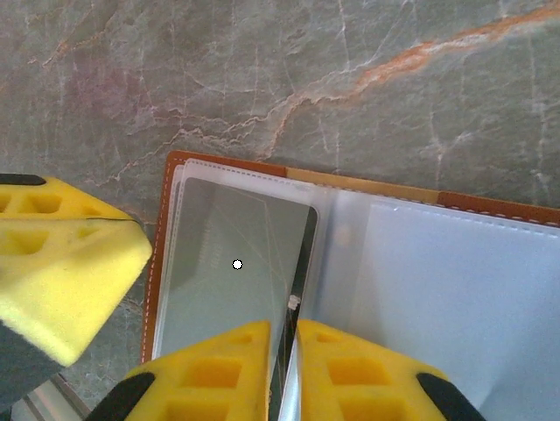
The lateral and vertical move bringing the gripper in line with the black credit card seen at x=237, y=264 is 1.6 cm to the left and 0.4 cm up.
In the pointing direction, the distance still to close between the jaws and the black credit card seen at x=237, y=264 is 2.9 cm.
